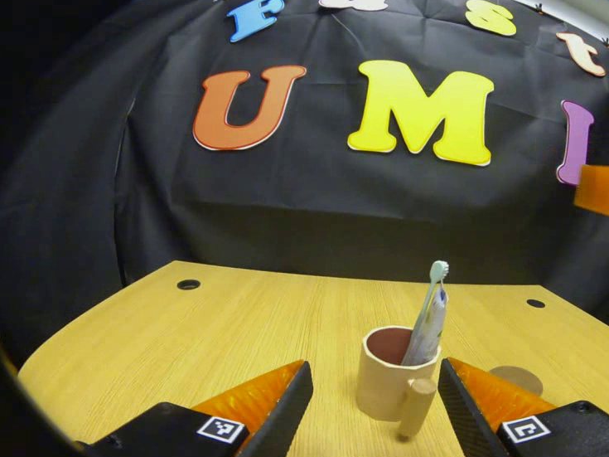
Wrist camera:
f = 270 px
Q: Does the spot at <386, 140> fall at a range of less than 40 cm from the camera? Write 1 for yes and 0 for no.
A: 0
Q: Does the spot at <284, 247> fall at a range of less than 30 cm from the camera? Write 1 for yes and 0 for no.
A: 0
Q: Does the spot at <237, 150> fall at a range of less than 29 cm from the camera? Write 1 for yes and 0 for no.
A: 0
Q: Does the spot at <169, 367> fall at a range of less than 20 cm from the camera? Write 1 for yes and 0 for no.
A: 0
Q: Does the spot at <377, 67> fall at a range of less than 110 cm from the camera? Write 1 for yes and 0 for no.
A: 1
